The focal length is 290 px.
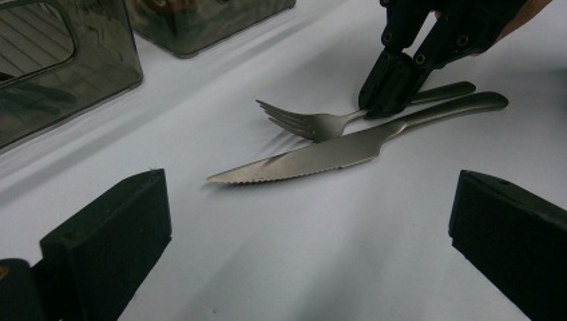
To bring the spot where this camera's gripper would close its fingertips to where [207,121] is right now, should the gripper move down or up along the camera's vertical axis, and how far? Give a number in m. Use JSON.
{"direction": "up", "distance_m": 0.032}

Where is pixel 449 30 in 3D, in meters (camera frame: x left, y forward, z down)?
(-0.086, 0.149, -0.068)

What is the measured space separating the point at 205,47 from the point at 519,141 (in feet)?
0.784

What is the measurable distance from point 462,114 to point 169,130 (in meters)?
0.203

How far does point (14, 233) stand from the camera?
12.2cm

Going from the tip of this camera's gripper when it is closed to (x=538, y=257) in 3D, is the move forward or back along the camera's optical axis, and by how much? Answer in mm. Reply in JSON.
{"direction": "back", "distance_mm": 53}

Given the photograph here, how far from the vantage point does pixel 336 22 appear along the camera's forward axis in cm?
28.5

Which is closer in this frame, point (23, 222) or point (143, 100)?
point (23, 222)

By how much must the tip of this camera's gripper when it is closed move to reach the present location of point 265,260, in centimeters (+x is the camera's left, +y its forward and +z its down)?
(1.8, 1.5, 3.6)

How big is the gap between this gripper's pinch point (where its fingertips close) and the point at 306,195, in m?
0.040

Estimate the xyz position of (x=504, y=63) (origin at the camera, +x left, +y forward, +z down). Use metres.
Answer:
(-0.210, 0.273, -0.093)

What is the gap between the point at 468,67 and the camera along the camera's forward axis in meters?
0.260

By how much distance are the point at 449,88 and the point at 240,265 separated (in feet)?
0.680

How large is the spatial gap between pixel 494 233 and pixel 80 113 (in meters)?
0.200

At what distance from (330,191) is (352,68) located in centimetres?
12.5

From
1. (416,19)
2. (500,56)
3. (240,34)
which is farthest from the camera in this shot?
(500,56)

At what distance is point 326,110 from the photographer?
199mm

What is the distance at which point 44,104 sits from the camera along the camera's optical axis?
0.149 m

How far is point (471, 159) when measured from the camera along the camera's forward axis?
185mm

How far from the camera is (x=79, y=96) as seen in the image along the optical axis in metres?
0.161

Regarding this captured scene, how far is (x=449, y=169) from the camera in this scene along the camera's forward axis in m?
0.177

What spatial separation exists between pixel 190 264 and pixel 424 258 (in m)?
0.108

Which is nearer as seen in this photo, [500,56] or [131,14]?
[131,14]

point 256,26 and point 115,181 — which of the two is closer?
point 115,181

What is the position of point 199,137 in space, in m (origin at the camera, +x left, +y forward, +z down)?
(0.049, 0.169, -0.014)

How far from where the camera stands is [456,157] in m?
0.185

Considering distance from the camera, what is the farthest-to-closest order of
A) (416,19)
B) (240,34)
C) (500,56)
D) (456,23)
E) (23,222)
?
(500,56), (240,34), (416,19), (456,23), (23,222)
